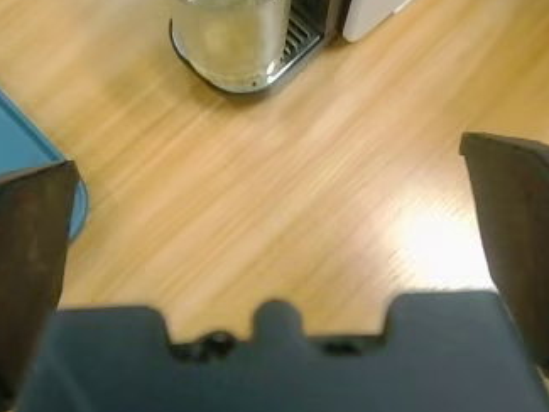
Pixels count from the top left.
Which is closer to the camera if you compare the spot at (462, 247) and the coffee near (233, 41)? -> the coffee near (233, 41)
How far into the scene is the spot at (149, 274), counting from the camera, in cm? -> 30.6 cm
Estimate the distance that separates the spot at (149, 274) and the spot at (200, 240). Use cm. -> 3.7 cm
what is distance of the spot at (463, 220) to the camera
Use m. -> 0.323 m
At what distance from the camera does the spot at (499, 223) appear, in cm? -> 10.6 cm
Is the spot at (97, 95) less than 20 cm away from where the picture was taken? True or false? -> false
